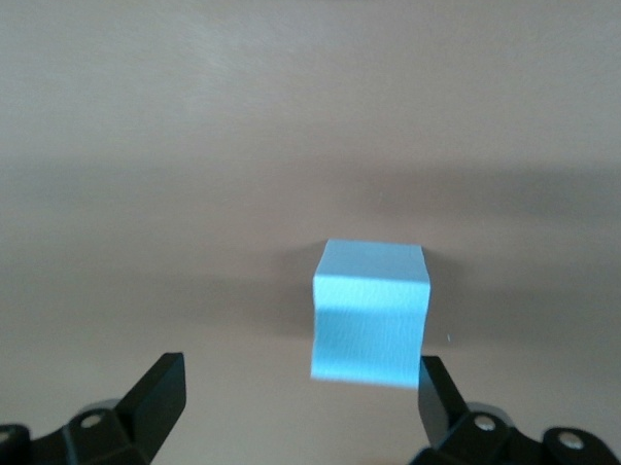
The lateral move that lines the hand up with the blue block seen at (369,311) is 1.2 inches to the right.
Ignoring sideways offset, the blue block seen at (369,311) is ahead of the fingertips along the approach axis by 1.5 inches.
